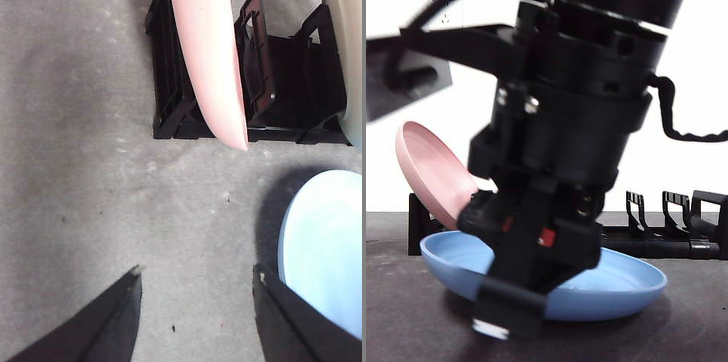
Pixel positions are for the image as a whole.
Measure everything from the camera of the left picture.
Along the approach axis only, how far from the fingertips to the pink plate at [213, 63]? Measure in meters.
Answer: Roughly 0.125 meters ahead of the tips.
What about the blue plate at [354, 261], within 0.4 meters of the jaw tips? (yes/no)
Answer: yes
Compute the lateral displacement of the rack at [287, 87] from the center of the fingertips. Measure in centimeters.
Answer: Approximately 9.3 centimeters to the right.
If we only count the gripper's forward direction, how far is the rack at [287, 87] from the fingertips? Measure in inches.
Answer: That'd be 11.4 inches.
